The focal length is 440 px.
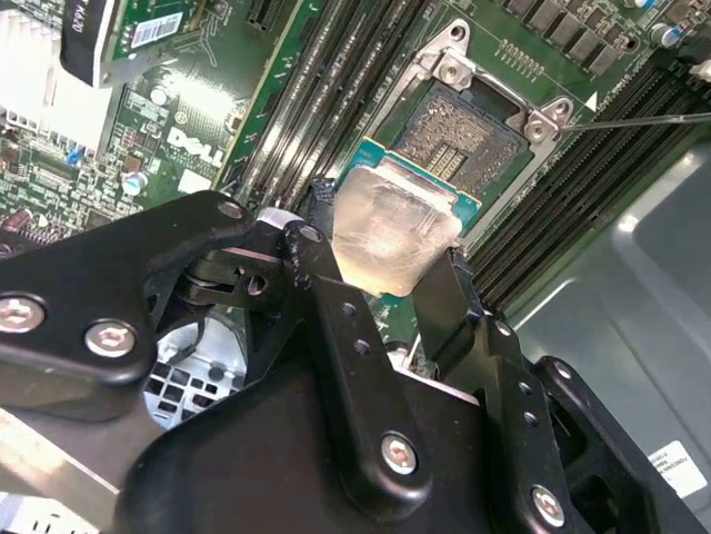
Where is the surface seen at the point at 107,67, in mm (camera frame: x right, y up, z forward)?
(-68, 54, 120)

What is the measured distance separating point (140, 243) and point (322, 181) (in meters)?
0.07

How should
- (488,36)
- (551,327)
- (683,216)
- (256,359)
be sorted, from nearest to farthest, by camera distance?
(256,359), (488,36), (683,216), (551,327)

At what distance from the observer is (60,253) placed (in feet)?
0.23

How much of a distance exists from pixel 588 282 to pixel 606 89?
0.09 meters

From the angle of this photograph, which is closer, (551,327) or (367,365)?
(367,365)

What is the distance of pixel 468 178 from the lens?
0.20 meters

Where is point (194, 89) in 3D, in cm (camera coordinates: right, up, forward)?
(-6.6, 7.4, 18.4)

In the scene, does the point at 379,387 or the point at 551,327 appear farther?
the point at 551,327

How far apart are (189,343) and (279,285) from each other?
20.1 centimetres

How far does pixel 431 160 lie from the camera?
0.20 m

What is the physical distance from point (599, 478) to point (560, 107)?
15.1 centimetres

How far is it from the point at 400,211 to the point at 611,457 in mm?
86

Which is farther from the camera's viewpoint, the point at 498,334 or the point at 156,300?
the point at 498,334

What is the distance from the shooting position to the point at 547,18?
16.3 centimetres

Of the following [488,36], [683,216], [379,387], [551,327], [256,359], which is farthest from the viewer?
[551,327]

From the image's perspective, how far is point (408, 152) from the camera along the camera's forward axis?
19.6cm

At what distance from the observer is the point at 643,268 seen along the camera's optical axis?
0.639ft

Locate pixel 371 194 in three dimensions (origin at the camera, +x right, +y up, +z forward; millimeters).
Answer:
(6, 22, 138)

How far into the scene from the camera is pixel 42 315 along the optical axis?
0.06 metres

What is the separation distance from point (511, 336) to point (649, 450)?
0.09 m

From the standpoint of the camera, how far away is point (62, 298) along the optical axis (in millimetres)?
62

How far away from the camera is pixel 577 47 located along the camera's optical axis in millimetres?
169
